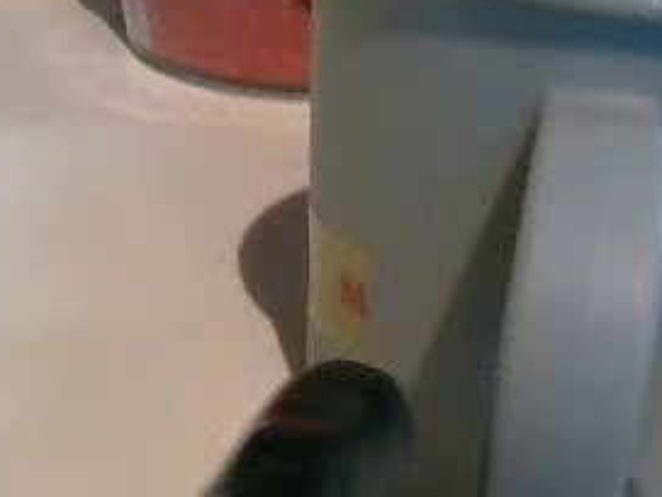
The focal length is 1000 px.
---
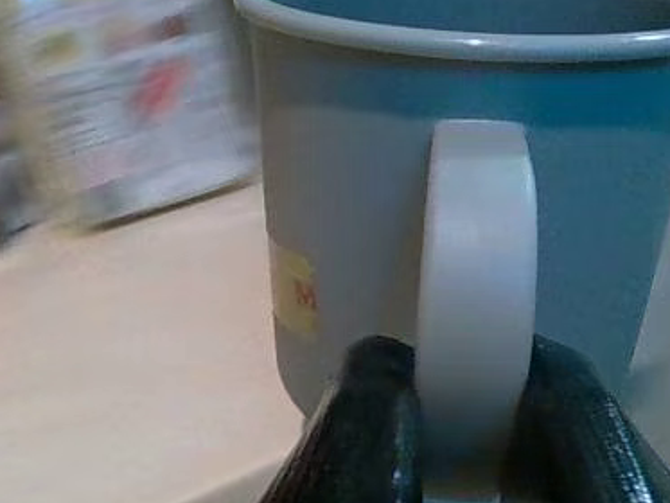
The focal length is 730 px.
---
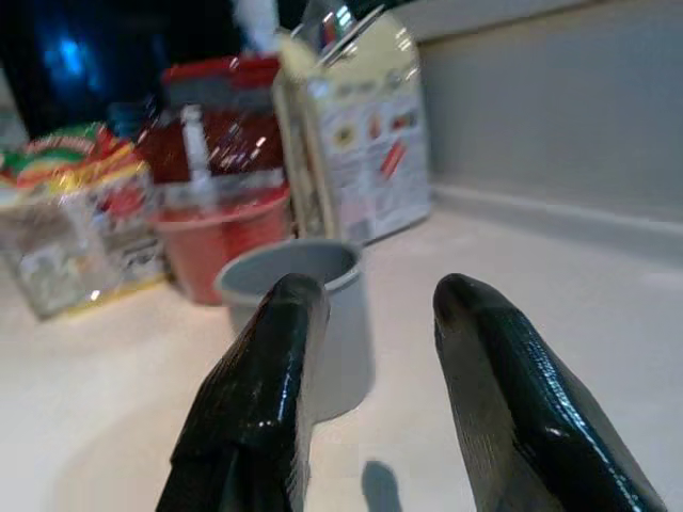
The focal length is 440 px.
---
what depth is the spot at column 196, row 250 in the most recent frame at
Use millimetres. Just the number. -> 367
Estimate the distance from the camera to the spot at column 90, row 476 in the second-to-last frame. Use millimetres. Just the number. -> 235
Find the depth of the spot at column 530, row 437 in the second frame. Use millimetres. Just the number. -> 74
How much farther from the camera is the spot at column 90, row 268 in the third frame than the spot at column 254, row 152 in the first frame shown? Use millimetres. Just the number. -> 154
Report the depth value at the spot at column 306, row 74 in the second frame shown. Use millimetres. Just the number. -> 107
